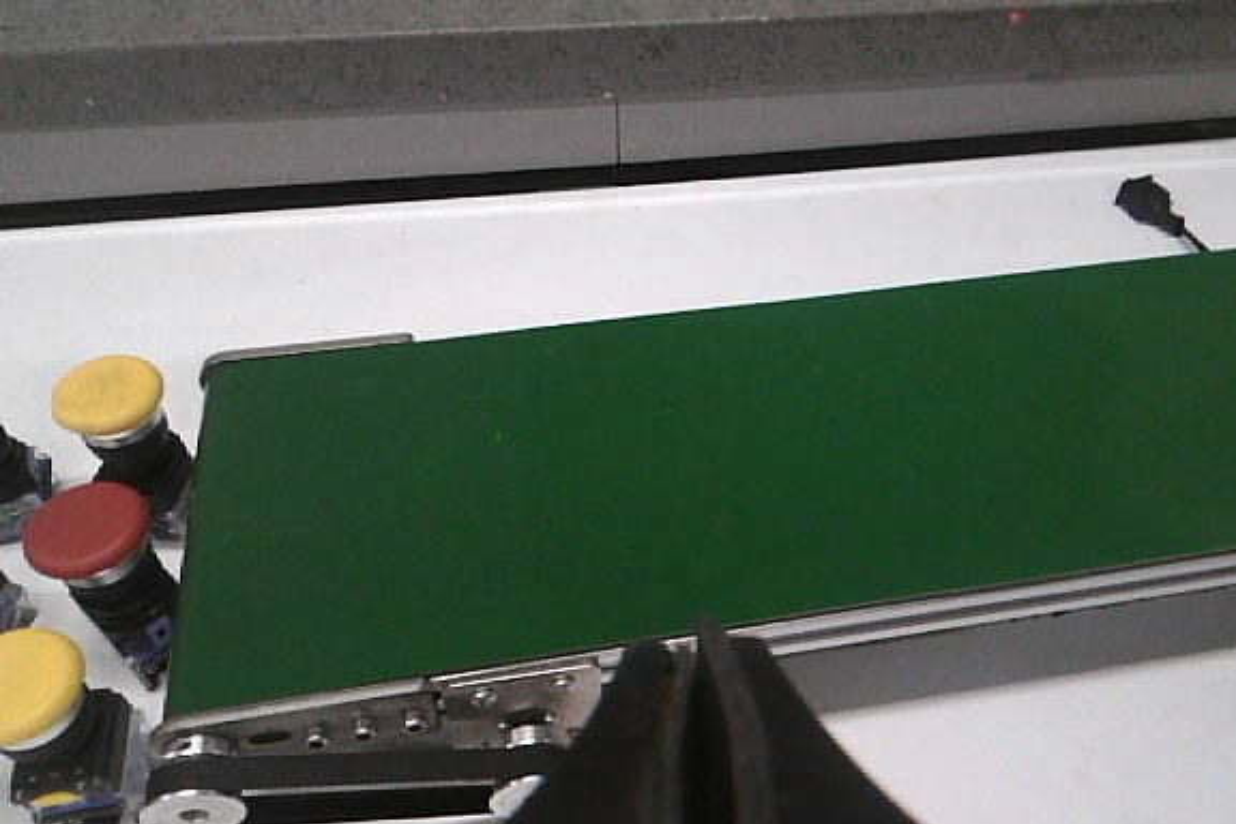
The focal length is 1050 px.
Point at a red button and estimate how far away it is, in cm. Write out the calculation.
Location: (93, 524)
Opposite edges: (26, 531), (146, 531)
Size in the image = 146 − 26 = 120 px
Actual size ≈ 3.7 cm
Distance from the camera = focal length × actual size / size in the image = 1050 × 3.7 / 120 = 32.4 cm
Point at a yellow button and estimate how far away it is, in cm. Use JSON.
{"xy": [108, 395], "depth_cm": 38.4}
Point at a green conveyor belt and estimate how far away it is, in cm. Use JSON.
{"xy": [498, 498], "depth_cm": 36.7}
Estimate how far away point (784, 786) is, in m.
0.084
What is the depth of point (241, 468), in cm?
37.1
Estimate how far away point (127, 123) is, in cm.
52.4
